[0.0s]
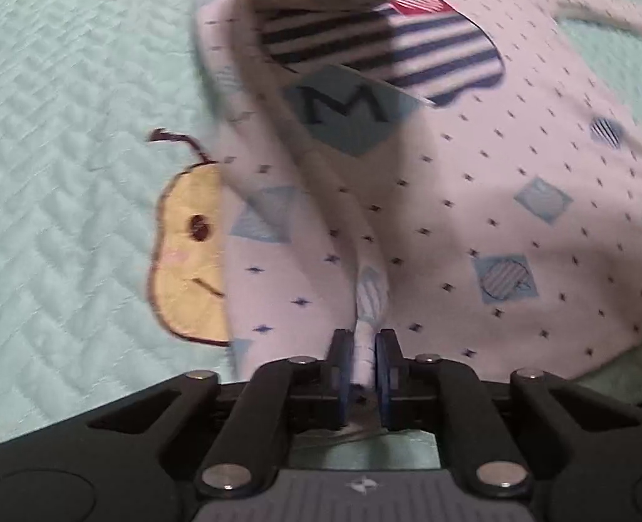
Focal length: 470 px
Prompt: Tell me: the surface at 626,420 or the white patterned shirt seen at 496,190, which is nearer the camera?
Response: The nearer one is the surface at 626,420.

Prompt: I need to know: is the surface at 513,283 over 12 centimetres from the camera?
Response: Yes.

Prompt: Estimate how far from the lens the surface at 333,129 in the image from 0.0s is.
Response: 23.1 centimetres from the camera.

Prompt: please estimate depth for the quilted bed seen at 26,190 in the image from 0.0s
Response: 19.6 centimetres.

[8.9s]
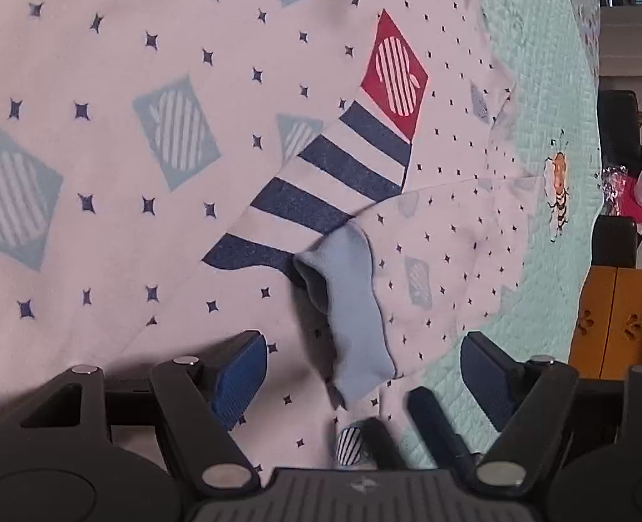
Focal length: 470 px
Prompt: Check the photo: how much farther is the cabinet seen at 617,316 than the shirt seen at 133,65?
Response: Around 110.6 centimetres deeper.

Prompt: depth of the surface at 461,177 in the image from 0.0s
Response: Its depth is about 22.2 centimetres.

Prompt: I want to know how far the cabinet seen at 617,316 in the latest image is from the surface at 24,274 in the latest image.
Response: About 149.4 centimetres.

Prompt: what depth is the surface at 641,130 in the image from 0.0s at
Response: I'd estimate 26.6 centimetres.

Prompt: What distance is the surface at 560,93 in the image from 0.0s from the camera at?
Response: 27.7 centimetres or so.

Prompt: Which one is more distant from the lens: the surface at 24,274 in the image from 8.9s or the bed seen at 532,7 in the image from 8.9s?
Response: The bed seen at 532,7 in the image from 8.9s sits farther back.

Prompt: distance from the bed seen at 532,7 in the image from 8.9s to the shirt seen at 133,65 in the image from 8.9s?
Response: Looks like 52.0 centimetres.

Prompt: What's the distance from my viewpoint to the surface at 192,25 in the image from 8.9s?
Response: Somewhere near 12.2 centimetres.

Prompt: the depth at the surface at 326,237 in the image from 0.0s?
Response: Around 19.2 centimetres.

